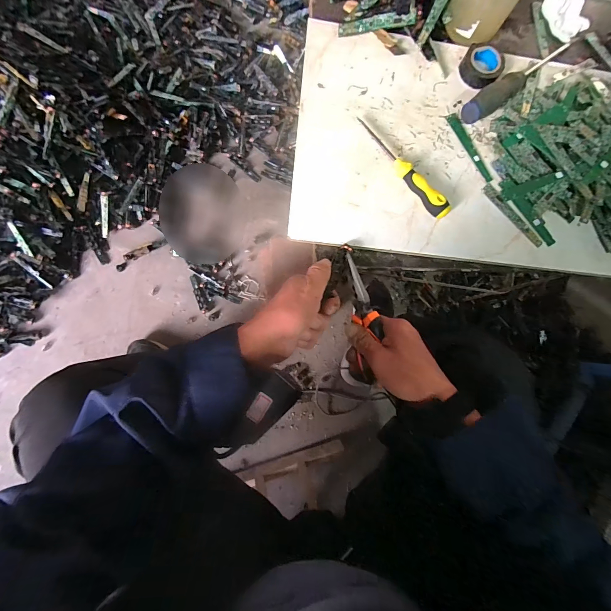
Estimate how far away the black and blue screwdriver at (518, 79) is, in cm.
39.6
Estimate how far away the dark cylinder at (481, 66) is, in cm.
39.9
